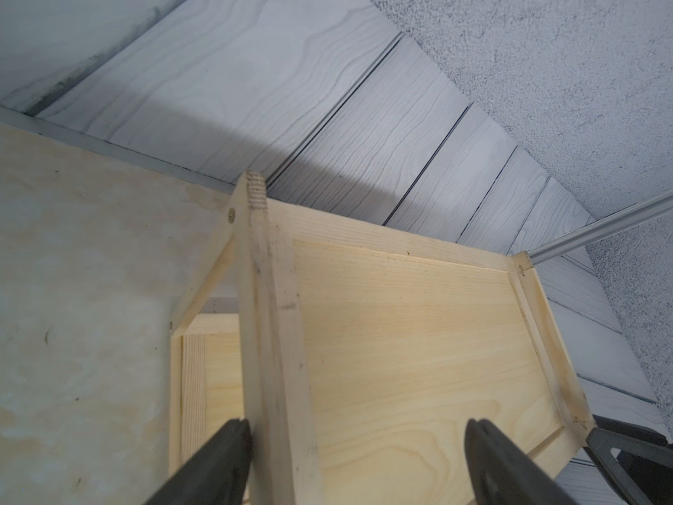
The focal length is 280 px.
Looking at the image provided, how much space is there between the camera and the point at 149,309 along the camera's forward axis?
282mm

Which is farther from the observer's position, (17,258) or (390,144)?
(390,144)

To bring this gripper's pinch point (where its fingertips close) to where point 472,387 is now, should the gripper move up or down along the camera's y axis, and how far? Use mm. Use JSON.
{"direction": "down", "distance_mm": 29}

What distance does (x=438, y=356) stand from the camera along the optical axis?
0.173 metres

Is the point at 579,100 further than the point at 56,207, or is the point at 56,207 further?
the point at 579,100

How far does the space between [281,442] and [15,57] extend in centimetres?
35.5

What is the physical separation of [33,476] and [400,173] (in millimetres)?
464

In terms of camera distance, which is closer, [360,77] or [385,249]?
[385,249]

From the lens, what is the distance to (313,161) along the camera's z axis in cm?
38.7

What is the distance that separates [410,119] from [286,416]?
36.1 cm

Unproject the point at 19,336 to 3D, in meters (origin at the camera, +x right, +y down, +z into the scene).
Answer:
(-0.244, 0.060, 0.228)

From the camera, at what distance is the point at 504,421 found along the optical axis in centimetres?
18.4

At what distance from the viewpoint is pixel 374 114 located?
34.6cm

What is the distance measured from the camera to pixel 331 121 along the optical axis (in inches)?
13.53

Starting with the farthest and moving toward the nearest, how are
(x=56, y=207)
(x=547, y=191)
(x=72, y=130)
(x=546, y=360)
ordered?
(x=547, y=191)
(x=72, y=130)
(x=56, y=207)
(x=546, y=360)

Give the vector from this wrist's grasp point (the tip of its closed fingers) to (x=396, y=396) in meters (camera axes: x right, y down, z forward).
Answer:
(0.026, 0.015, 0.050)

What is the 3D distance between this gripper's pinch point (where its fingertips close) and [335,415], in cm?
2.8

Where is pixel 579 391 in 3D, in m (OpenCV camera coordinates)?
(0.207, 0.110, 0.224)

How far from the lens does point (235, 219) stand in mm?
113

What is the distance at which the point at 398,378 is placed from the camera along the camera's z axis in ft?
0.488

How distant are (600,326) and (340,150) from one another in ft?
2.219

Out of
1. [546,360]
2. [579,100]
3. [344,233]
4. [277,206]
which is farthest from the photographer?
[579,100]

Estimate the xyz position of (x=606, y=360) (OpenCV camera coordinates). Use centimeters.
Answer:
(58.1, 21.6, 56.5)

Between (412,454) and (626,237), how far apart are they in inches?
29.85

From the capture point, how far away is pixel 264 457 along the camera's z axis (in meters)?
0.082

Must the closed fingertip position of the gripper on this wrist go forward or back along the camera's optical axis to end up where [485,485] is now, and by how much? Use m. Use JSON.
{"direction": "back", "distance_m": 0.017}

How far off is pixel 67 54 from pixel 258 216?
28.0 centimetres
